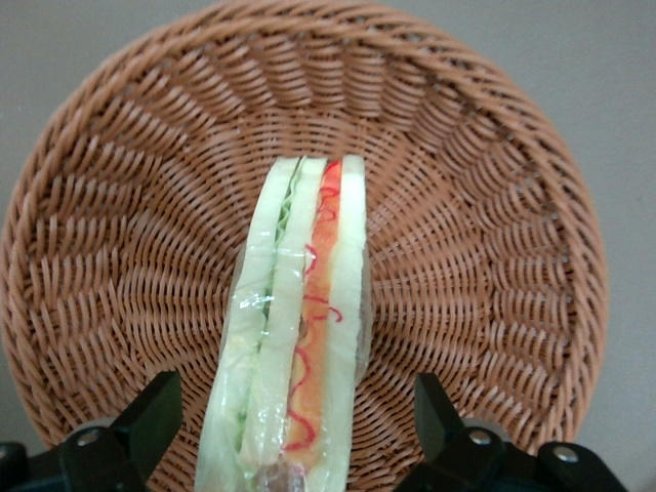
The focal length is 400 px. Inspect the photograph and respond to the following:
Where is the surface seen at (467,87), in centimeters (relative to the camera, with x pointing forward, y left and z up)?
(16.9, -5.8, 7.0)

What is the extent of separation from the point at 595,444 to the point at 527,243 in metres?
0.154

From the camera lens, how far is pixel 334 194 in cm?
17.5

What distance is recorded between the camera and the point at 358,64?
0.185 m

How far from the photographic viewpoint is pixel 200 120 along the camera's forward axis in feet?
0.704

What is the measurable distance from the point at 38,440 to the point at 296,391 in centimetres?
24.1

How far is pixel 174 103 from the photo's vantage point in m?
0.198

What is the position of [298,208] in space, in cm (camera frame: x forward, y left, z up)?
(17.0, 1.4, 1.8)

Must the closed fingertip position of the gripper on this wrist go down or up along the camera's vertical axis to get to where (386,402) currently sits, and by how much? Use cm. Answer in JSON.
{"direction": "down", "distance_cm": 3.9}

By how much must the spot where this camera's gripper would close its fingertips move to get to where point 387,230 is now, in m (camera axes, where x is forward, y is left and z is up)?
(0.060, -0.044, 0.064)

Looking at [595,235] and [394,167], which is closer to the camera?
[595,235]

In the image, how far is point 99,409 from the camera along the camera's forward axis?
22.3 cm

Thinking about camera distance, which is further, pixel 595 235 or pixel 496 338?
pixel 496 338

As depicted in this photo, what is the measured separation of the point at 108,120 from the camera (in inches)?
7.39

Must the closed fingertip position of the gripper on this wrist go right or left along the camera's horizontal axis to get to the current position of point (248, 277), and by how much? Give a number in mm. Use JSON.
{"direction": "left", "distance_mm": 20}

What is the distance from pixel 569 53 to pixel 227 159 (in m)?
0.201

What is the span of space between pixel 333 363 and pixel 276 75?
0.467 feet

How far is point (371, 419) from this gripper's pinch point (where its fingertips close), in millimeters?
99

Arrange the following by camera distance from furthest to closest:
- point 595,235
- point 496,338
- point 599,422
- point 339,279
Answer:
1. point 599,422
2. point 496,338
3. point 595,235
4. point 339,279

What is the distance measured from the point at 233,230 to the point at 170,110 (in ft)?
0.232

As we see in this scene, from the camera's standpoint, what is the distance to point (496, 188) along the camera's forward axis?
0.199m

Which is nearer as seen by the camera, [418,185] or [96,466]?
[96,466]

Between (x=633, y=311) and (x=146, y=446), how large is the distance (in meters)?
0.269

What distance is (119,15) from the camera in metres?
0.228

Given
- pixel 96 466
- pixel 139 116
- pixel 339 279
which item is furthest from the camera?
pixel 139 116

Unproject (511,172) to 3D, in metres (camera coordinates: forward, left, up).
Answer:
(0.186, -0.085, 0.037)

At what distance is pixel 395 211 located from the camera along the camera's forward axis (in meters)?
0.220
